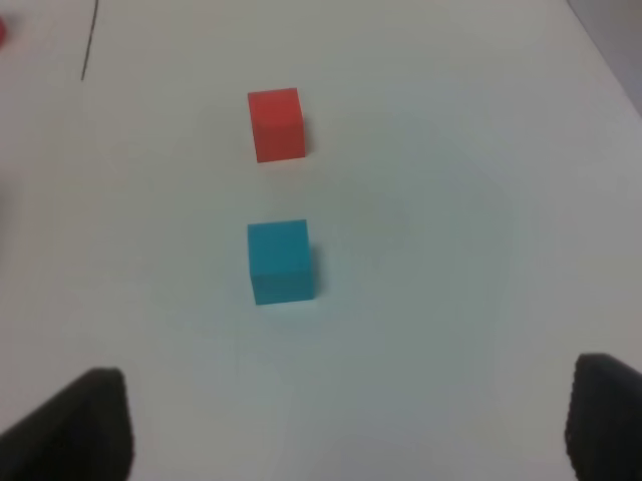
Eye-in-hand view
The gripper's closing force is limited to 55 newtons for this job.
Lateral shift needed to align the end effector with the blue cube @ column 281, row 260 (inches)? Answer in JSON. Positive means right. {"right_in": -0.9}
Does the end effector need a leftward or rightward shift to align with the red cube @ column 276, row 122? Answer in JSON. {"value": "left"}
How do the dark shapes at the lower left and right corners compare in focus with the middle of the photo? They look blurrier.
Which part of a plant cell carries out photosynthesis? The chloroplast
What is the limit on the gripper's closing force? The closing force is limited to 55 newtons.
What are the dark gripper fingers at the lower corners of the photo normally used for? They are used for grasping and holding objects.
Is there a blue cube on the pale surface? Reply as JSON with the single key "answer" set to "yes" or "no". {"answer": "yes"}
